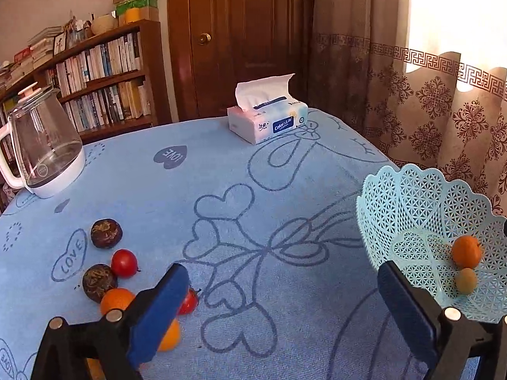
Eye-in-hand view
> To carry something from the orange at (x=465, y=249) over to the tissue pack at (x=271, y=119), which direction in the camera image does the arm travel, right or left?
left
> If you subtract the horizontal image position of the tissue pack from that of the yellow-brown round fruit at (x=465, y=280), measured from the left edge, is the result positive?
yes
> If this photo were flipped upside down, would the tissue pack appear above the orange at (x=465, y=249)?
no
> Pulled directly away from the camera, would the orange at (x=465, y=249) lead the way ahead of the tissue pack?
no
